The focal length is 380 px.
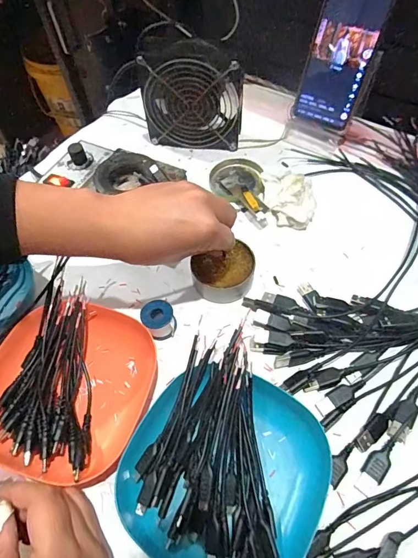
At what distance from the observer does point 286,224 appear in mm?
428

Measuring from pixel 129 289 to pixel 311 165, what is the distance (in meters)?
0.27

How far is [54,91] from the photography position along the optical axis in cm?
110.9

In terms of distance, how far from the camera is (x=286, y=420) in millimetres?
300

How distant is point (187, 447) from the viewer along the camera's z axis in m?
0.29

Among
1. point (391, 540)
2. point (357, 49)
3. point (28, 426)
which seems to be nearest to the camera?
point (391, 540)

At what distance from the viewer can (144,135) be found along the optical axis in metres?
0.53

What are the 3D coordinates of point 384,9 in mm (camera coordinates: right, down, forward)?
(189, -290, 412)

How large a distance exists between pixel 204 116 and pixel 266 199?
137mm

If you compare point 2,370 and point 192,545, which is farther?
point 2,370

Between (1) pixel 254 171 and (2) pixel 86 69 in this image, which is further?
(2) pixel 86 69

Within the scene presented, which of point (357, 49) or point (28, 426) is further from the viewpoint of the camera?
point (357, 49)

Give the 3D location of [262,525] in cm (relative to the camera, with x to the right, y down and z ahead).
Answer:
(3.7, 17.2, 26.7)

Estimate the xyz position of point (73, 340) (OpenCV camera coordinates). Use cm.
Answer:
(-12.2, 5.5, 34.5)

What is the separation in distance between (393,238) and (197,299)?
0.729 ft

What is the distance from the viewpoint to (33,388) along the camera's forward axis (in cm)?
32.5

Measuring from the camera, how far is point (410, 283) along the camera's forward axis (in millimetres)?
377

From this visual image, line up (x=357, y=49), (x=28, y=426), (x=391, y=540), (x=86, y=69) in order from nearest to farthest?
(x=391, y=540) → (x=28, y=426) → (x=357, y=49) → (x=86, y=69)

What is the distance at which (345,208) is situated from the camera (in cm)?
44.2

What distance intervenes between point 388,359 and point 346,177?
9.29 inches

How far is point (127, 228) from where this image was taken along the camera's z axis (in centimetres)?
29.1

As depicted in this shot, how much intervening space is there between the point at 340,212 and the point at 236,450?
28.6 cm

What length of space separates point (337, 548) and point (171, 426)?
0.14 m
